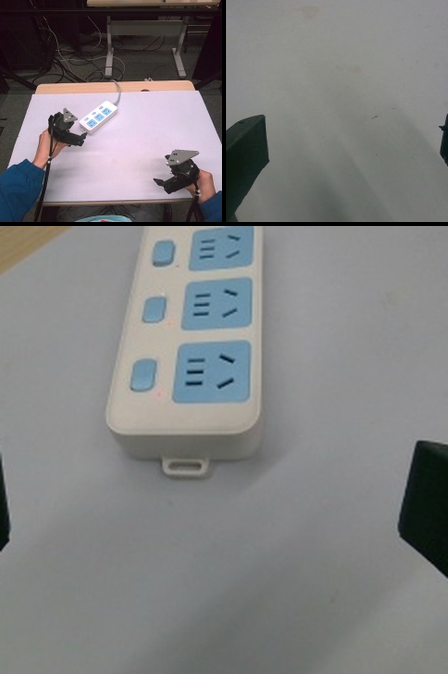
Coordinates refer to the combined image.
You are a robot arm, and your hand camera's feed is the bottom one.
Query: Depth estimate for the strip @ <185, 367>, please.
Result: About 19.0 cm.
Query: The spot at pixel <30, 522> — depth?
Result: About 19.2 cm.
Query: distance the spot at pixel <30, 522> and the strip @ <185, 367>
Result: About 10.8 cm.
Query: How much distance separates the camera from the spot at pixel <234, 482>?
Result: About 19.2 cm.
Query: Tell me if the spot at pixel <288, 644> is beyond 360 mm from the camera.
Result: No.
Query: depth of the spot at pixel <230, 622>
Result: About 16.5 cm.
